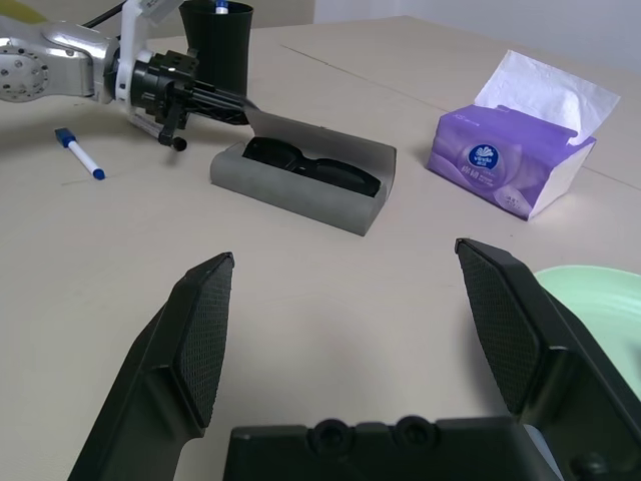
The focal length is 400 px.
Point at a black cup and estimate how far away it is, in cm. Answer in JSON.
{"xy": [218, 37], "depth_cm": 44.0}
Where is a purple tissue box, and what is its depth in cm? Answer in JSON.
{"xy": [515, 159], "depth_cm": 35.6}
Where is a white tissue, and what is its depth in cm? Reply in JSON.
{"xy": [531, 87], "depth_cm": 38.3}
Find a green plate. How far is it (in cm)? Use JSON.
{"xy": [602, 296], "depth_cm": 28.5}
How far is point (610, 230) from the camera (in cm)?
37.8
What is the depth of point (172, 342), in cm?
8.6
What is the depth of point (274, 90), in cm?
55.6
